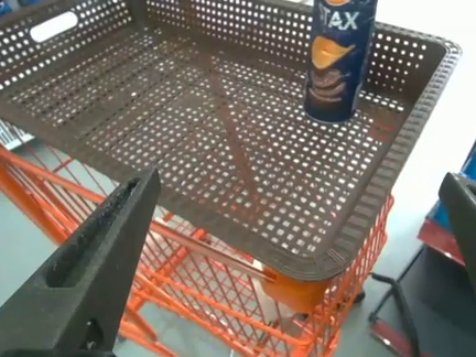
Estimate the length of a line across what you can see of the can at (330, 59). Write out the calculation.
Physical size ≈ 6.0 cm
Edges: (309, 57), (366, 63)
Size in pixels = √((366 − 309)² + (63 − 57)²) = 57 px
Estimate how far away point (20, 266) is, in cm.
129.0
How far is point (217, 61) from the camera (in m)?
0.515
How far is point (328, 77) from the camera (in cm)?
38.4
